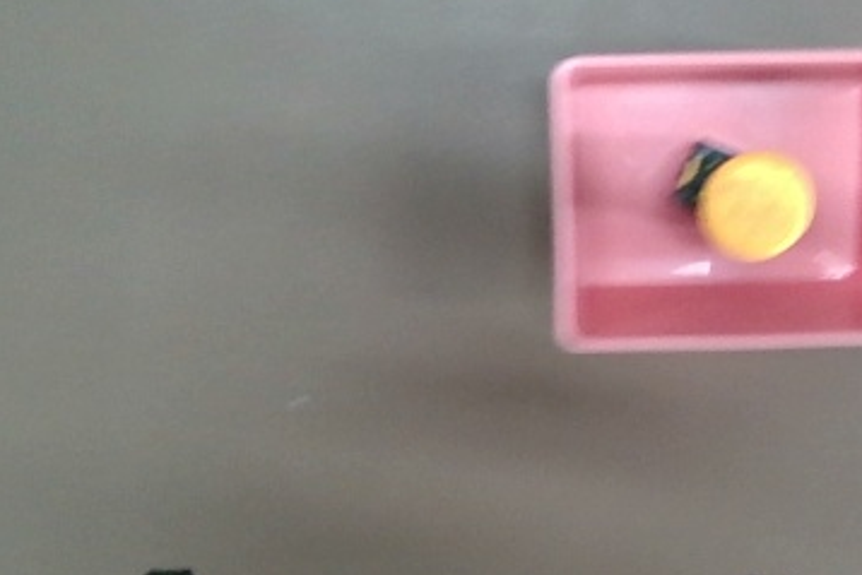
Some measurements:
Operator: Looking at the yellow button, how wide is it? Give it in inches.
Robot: 1.6
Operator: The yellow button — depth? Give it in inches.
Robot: 13.1
